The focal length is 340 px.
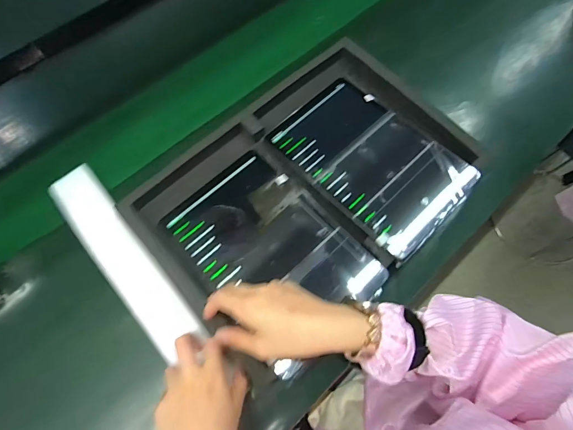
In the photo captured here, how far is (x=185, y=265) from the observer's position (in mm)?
423

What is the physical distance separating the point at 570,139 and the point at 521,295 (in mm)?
616

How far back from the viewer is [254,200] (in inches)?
31.20

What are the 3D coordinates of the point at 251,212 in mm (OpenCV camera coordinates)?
(-81, -6, 801)

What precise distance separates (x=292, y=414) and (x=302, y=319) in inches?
6.31

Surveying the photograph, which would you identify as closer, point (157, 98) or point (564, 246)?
point (157, 98)

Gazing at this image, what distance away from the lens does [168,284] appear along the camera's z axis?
0.42 m

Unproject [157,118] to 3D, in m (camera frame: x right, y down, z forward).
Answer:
(-0.201, -0.151, 0.534)

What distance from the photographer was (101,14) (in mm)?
620

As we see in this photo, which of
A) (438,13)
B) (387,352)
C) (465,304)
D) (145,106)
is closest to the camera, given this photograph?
(387,352)

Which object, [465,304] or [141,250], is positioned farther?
[141,250]

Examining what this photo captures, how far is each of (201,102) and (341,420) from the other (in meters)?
0.52

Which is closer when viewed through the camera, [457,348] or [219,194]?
[457,348]

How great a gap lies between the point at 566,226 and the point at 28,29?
1.76 m

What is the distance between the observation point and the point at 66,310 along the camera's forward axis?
0.83m

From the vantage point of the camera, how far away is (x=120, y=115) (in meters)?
0.54

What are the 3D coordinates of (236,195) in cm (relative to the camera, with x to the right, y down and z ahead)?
(-11.4, -4.6, 78.7)

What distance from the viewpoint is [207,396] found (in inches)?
13.13

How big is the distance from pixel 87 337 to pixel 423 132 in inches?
36.43

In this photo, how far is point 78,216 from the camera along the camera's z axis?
0.45 metres

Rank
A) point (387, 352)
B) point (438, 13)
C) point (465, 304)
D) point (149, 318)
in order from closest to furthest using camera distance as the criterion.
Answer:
point (387, 352) < point (465, 304) < point (149, 318) < point (438, 13)

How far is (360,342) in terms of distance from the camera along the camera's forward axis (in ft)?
1.01

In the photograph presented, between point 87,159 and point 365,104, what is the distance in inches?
16.56
